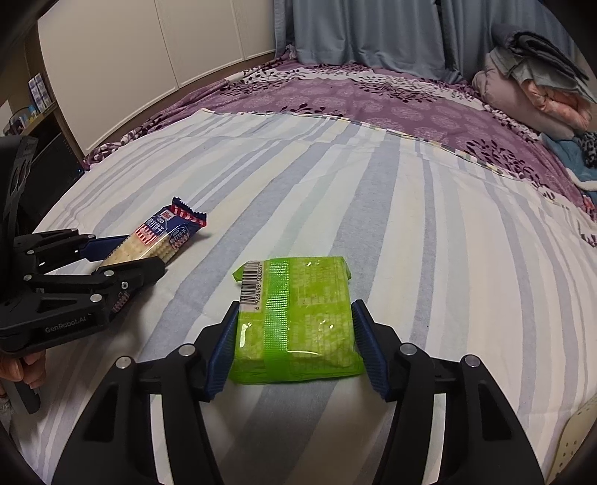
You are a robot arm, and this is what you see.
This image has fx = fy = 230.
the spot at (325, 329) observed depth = 3.9 in
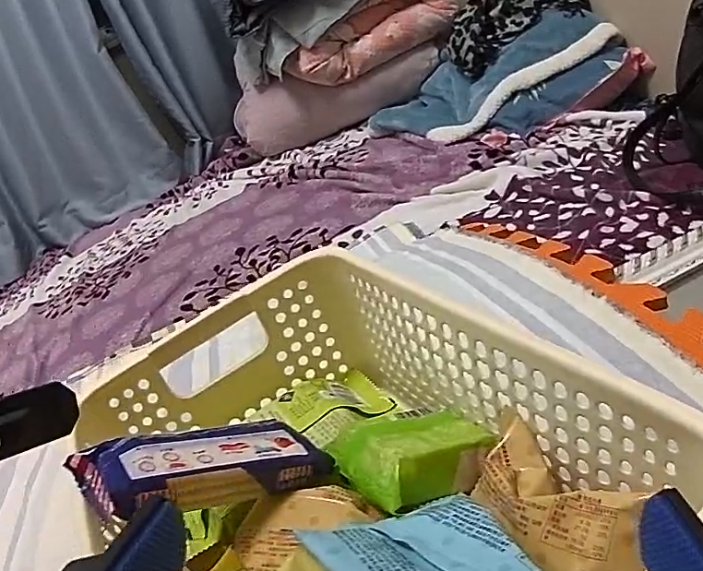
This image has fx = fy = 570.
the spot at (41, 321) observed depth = 42.2 in
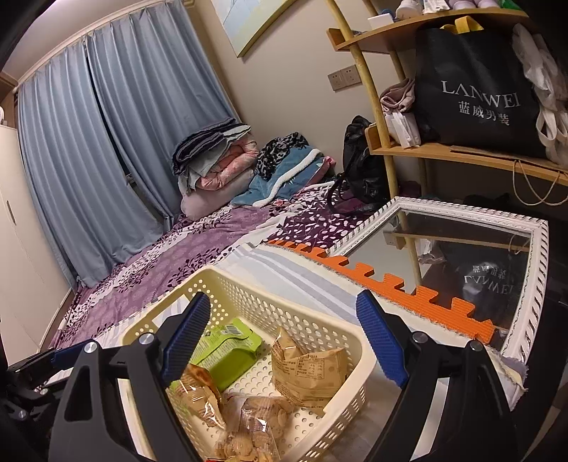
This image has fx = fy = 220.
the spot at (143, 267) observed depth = 41.5 in
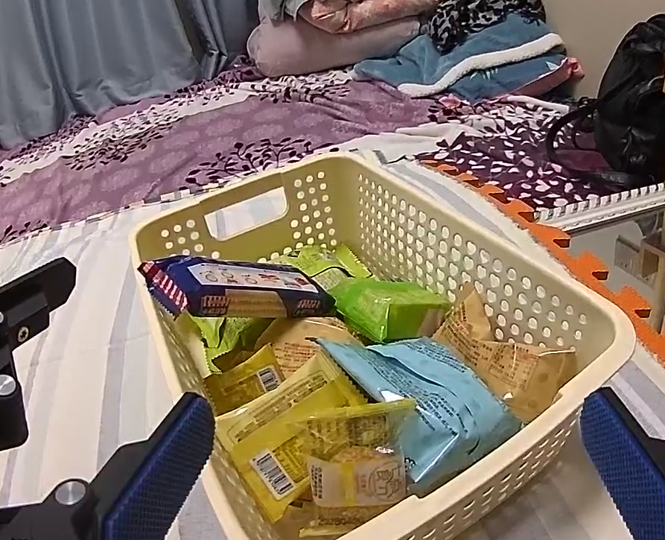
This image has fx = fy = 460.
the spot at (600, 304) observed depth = 7.5 in
